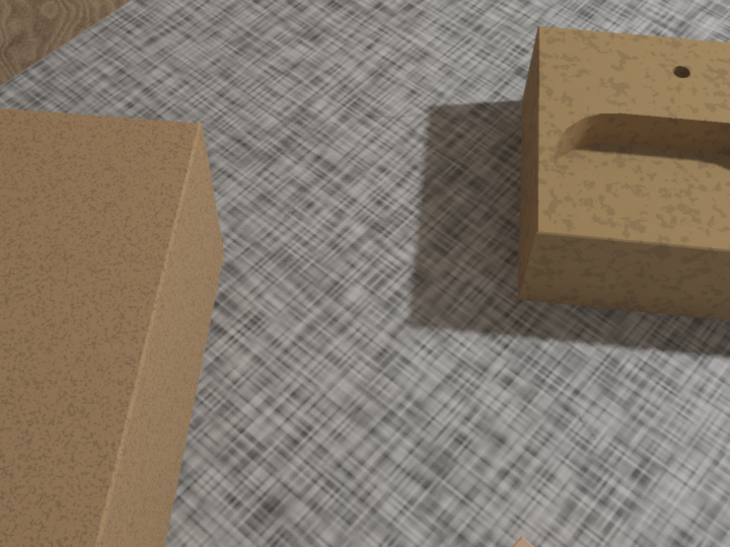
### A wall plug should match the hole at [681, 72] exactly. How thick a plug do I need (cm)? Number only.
0.6

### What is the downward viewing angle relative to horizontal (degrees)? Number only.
56

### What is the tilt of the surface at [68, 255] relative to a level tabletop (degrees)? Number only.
0

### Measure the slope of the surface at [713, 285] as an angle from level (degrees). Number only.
90

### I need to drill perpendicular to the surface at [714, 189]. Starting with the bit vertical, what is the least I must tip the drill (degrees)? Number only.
0

